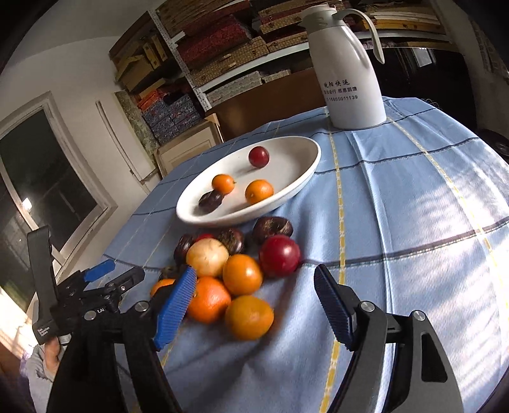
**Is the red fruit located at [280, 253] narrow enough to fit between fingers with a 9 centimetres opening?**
Yes

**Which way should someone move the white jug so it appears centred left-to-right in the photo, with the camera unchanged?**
Left

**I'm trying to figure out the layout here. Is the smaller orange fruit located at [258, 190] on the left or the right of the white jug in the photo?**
Left

